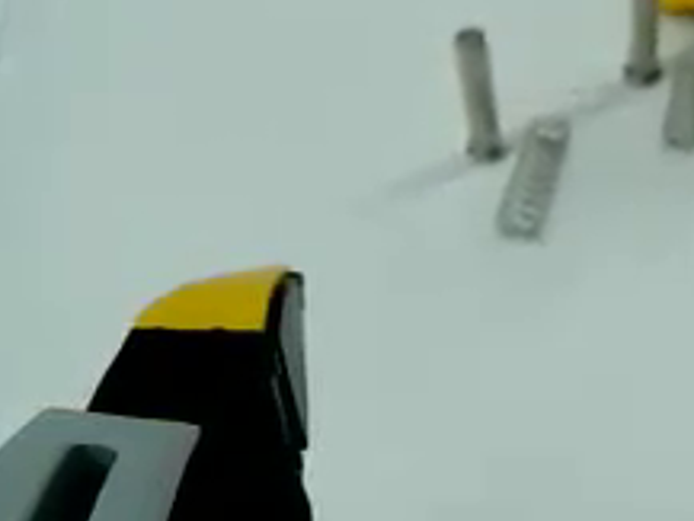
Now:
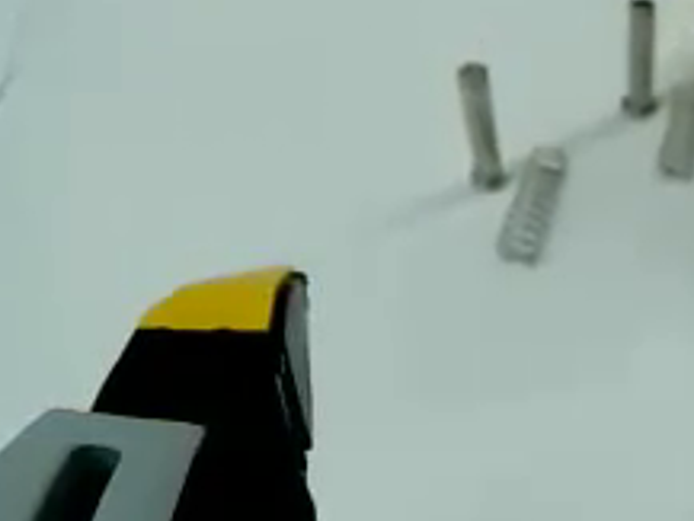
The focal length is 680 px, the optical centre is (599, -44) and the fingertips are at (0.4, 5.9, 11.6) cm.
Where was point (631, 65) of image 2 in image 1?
[634, 30]
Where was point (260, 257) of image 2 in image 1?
[253, 237]
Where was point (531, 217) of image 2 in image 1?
[531, 191]
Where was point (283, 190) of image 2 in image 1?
[275, 170]
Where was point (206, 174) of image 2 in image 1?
[196, 152]
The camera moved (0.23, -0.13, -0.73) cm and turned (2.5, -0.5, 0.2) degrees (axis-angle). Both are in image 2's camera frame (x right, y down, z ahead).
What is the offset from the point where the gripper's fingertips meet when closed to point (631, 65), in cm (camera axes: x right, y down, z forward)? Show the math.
Same point in image 1: (634, 30)
Lens distortion: small
Without the rotation = (634, 30) rotated by (-2.5, 0.5, -0.2) degrees = (640, 60)
Shift in x = 640 - 631 = 9 px, too small to triangulate
Depth: about 29.7 cm
Right of the camera = (x - centre x) * depth / focal length = (631 - 599) * 29.7 / 680 = 1.4 cm
Down from the camera = (y - centre y) * depth / focal length = (65 - (-44)) * 29.7 / 680 = 4.8 cm
From the fingertips = (right, down, depth) - fingertips = (1.4, 4.8, 29.7) - (0.4, 5.9, 11.6) = (1.0, -1.1, 18.1) cm
Between the fingers? no
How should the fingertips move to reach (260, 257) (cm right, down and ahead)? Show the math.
Same point in image 1: (253, 237)
Lens distortion: too large to triangulate
Depth: about 22.8 cm
Right of the camera: about -13.5 cm
Down from the camera: about 12.1 cm
From the fingertips = (right, down, depth) - fingertips = (-13.5, 12.1, 22.8) - (0.4, 5.9, 11.6) = (-13.9, 6.2, 11.2) cm
Between the fingers? no
